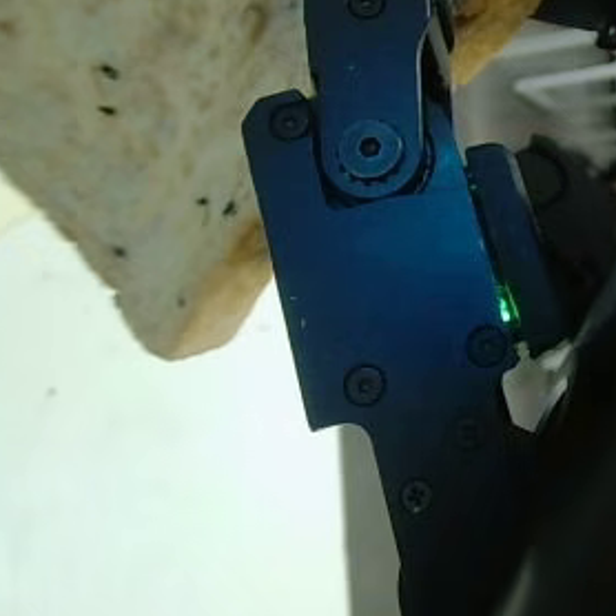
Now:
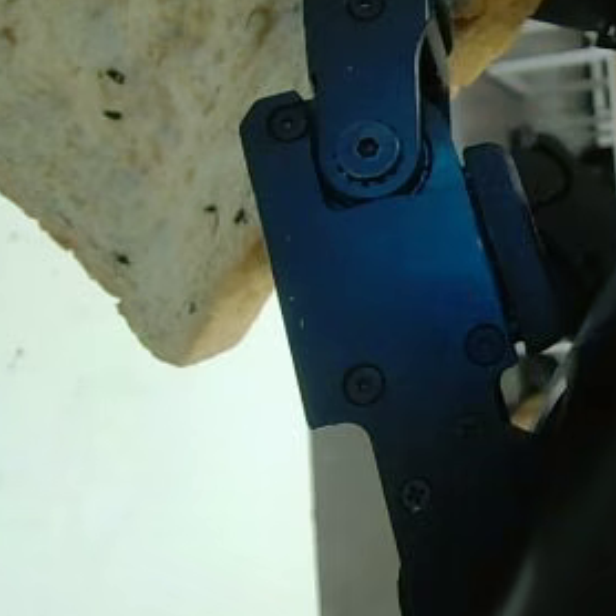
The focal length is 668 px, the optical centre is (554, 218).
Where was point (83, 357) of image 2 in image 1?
[113, 392]
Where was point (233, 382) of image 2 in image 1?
[261, 412]
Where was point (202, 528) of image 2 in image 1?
[230, 560]
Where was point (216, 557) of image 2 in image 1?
[243, 589]
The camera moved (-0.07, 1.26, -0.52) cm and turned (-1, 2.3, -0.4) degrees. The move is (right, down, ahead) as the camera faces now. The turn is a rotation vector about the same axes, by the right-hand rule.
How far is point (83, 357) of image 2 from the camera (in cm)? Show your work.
Match in image 1: (113, 392)
Lens distortion: small
With the camera's turn undone = (113, 392) rotated by (1, -2.3, 0.4) degrees = (74, 381)
Parallax in y = 381 - 357 = 24 px
Pixels from centre = 381 - 218 = 163 px
Depth = (focal length × move down - pixels from centre × move ahead) / parallax = (668 × 1.26 - 163 × (-0.52)) / 24 = (841.68 - (-84.76)) / 24 = 926.44 / 24 = 38.6 cm
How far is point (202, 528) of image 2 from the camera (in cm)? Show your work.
Match in image 1: (230, 560)
Lens distortion: small
With the camera's turn undone = (230, 560) rotated by (1, -2.3, 0.4) degrees = (197, 550)
Parallax in y = 550 - 528 = 22 px
Pixels from centre = 550 - 218 = 332 px
Depth = (focal length × move down - pixels from centre × move ahead) / parallax = (668 × 1.26 - 332 × (-0.52)) / 22 = (841.68 - (-172.64)) / 22 = 1014.32 / 22 = 46.1 cm
